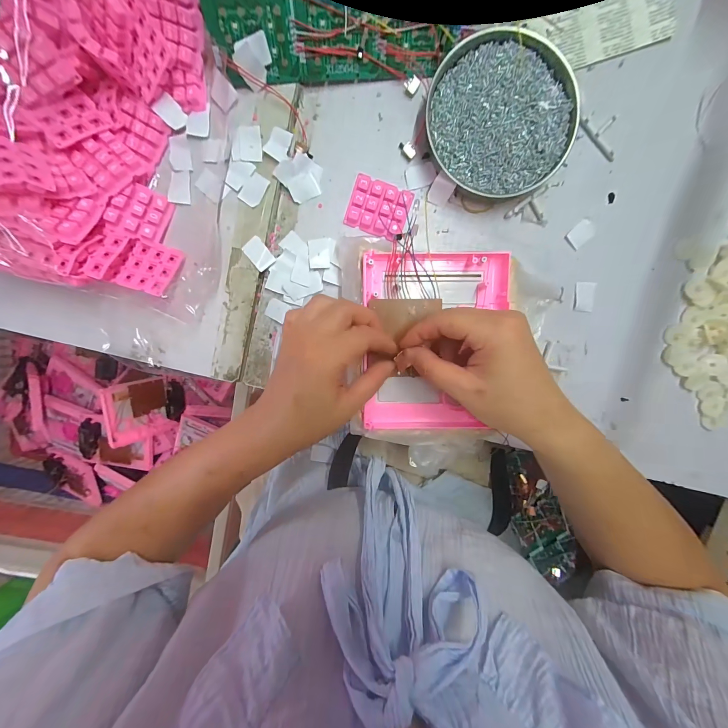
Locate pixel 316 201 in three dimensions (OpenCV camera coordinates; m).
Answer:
(-0.048, -0.162, 0.309)

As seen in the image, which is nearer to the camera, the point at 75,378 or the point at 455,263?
the point at 455,263

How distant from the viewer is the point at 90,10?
0.814ft

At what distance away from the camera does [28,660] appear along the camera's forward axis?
0.169 meters

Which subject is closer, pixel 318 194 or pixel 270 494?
pixel 318 194

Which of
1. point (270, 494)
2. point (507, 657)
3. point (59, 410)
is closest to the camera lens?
point (507, 657)

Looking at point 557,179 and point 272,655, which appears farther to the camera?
point 557,179

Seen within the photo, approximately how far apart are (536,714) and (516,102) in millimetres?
448

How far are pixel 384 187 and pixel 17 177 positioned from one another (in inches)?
11.21

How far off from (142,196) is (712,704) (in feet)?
1.804

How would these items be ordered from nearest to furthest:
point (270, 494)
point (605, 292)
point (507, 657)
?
1. point (507, 657)
2. point (605, 292)
3. point (270, 494)

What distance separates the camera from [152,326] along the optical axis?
12.21 inches

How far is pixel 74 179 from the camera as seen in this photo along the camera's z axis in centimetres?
25.9

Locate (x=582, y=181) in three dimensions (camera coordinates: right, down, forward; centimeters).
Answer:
(21.8, -18.3, 30.9)

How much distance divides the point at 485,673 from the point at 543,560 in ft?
1.947

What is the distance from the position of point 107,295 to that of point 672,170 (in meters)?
0.569

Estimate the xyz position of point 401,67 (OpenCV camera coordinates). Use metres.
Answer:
(0.034, -0.276, 0.287)

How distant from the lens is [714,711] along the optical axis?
0.179 m

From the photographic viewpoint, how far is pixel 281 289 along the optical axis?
1.030ft

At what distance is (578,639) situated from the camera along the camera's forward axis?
20.6 centimetres

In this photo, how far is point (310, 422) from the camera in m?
0.225

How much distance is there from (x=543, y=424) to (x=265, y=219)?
29.8cm

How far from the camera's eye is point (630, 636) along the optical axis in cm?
22.2
